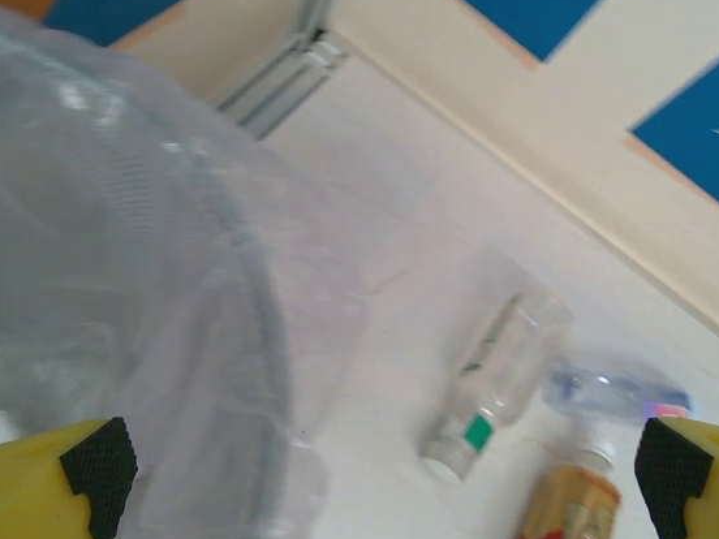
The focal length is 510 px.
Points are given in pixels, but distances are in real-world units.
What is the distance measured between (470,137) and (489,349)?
12.06 inches

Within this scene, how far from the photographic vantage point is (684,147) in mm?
548

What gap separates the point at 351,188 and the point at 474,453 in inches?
11.53

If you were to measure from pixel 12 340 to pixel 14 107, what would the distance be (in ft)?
0.68

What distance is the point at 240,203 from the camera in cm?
19.2

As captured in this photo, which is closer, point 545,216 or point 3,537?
point 3,537

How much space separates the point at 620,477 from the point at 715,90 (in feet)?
1.33

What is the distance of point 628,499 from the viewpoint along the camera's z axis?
0.52m

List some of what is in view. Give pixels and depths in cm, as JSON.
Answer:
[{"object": "green-label bottle", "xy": [496, 378], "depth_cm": 46.2}]

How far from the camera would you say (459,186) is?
2.013 feet

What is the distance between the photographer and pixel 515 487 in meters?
0.48

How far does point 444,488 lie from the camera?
459mm

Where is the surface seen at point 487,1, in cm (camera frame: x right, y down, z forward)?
(13.9, -29.0, 54.0)

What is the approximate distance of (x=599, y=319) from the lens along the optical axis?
609 millimetres

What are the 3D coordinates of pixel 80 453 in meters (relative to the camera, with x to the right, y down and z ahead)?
(-0.044, 0.029, 0.082)

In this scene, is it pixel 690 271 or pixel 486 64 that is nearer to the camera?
pixel 486 64

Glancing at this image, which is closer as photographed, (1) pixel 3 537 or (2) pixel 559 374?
(1) pixel 3 537

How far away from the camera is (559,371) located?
55.1 centimetres
